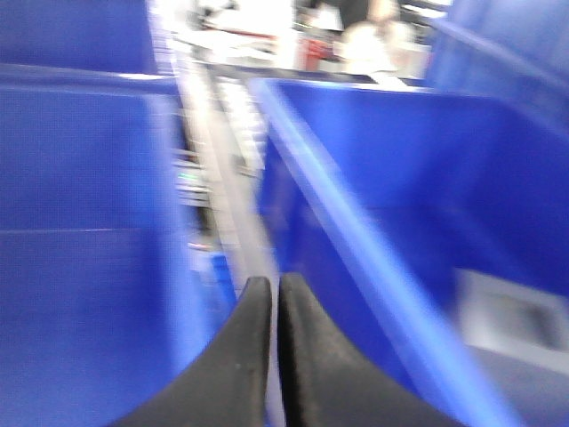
Operator: Of pixel [251, 65] and pixel [98, 109], which has the smaller depth?
Robot: pixel [98, 109]
Operator: Camera-wise, pixel [496, 311] or pixel [480, 221], which is closer?
Robot: pixel [496, 311]
Operator: How far does the camera sit from pixel [426, 221]? Use cm.
Robot: 60.1
Operator: I need to know which of pixel [434, 347] and pixel [118, 301] is farther from the camera.
Robot: pixel [118, 301]
Operator: What distance is there between pixel [118, 301] and pixel [426, 221]? Use cm.
Robot: 40.6
